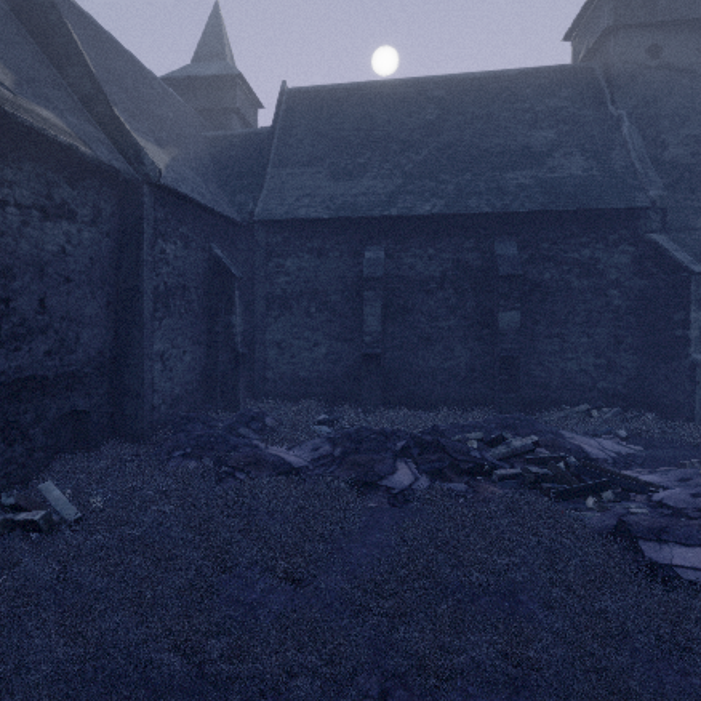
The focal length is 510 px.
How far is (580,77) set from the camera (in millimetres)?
19759

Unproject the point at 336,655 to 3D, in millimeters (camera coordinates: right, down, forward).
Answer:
(-170, 3045, 5453)

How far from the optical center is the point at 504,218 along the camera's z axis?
17.4 metres

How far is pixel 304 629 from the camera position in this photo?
5.51 m

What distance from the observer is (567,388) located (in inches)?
694

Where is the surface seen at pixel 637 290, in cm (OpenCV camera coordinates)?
(905, -201, 1713)

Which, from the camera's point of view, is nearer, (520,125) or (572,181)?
(572,181)

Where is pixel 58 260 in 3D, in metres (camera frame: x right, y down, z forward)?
(-6.13, -1.91, 10.08)

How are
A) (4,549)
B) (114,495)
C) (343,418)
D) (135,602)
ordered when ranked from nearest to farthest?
(135,602) → (4,549) → (114,495) → (343,418)

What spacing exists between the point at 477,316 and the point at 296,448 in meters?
8.35

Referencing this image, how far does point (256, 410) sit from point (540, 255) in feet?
34.5

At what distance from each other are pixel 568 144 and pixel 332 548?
1662 centimetres

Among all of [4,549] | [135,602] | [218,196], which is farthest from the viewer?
[218,196]

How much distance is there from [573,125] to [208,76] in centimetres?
1683

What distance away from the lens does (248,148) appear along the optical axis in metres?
21.2

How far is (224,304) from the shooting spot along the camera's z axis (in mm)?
16453

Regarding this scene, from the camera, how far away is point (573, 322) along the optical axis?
17.4 meters

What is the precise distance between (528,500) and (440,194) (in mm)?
11480

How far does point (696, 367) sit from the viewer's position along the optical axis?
15.8 metres

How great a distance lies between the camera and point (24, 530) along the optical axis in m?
7.54

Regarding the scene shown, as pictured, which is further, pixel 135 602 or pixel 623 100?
pixel 623 100

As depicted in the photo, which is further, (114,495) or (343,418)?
(343,418)

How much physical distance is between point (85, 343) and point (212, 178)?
10444 mm
